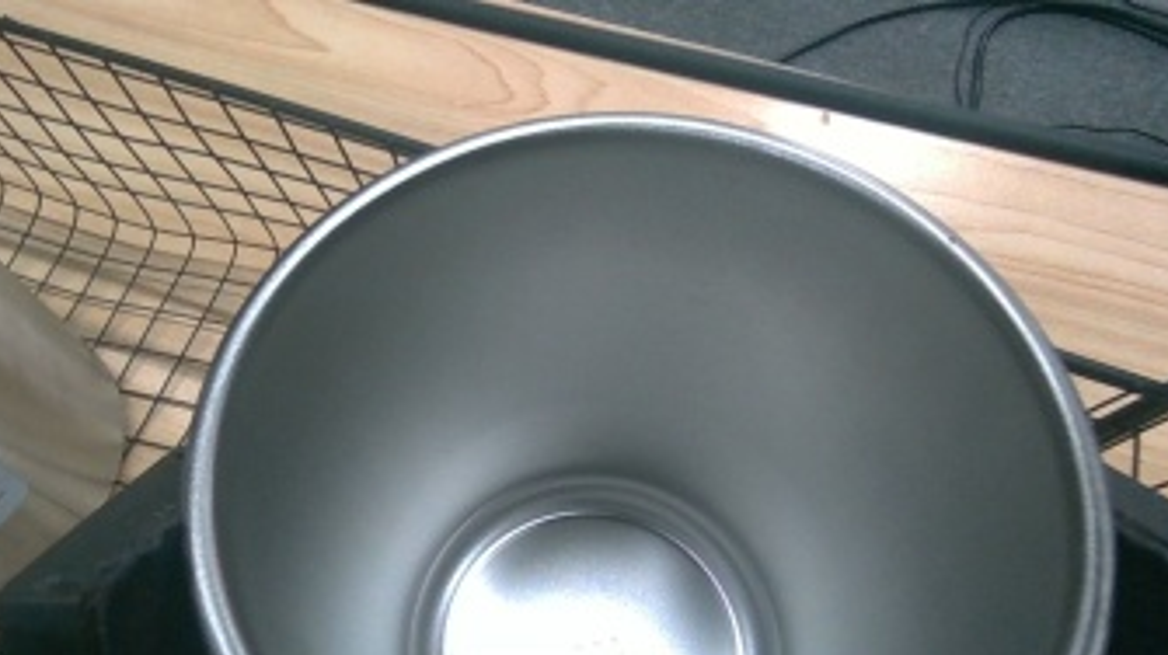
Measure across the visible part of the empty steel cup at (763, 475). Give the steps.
True span ≈ 7.9 cm
Endpoints: (186, 475), (1103, 475)
Apparent span = 1103 - 186 = 917 px
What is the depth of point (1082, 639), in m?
0.061
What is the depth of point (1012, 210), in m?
0.242
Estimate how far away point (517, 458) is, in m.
0.108
